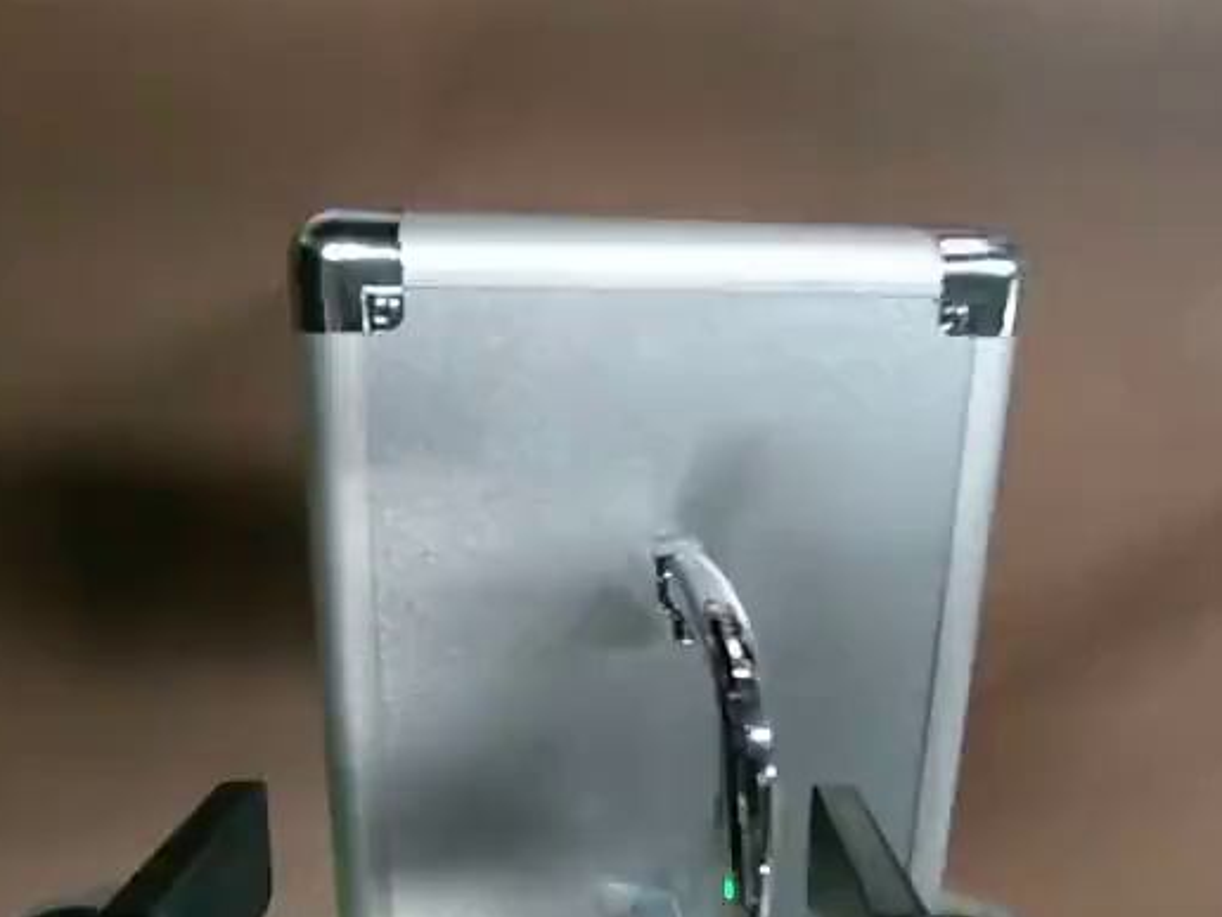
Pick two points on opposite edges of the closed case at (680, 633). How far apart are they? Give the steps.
Real span ≈ 15.1 cm
Edges: (323, 633), (974, 633)
Span in pixels = 974 - 323 = 651 px
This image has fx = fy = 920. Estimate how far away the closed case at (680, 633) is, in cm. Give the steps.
Distance = focal length × real span / span in pixels = 920 × 15.1 / 651 = 21.3 cm
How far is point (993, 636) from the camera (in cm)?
40.4
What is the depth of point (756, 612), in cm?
21.1
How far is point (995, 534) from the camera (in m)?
0.39
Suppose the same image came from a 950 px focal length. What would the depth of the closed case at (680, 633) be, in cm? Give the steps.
Distance = focal length × real span / span in pixels = 950 × 15.1 / 651 = 22.0 cm
